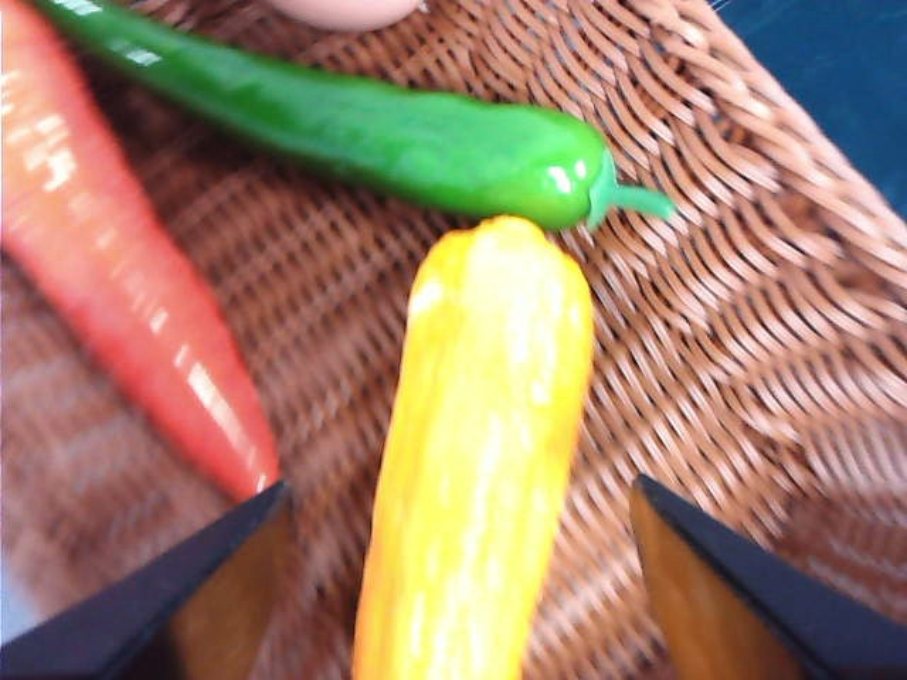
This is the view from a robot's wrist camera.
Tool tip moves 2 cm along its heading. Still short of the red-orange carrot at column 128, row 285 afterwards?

Yes

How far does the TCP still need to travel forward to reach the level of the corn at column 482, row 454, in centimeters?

I'd say 2.1 cm.

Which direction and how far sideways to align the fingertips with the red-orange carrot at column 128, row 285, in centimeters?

For the red-orange carrot at column 128, row 285: 8.6 cm left.

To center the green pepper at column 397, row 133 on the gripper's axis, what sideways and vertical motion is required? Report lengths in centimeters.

It's 1.9 cm left and 6.2 cm up.

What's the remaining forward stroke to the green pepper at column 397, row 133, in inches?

The green pepper at column 397, row 133 is 3.1 in ahead.

